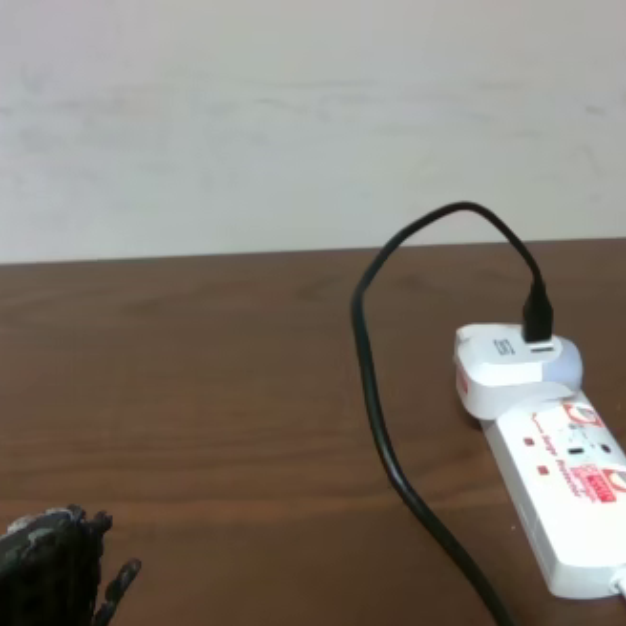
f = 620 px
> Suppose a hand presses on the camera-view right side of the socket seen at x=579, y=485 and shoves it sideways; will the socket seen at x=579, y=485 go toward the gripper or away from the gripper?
toward the gripper
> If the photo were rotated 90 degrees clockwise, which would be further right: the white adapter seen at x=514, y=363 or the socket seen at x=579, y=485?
the white adapter
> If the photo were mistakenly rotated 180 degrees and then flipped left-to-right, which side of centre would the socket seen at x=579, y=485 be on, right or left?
right
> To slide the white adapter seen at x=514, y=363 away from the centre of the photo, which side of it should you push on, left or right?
left
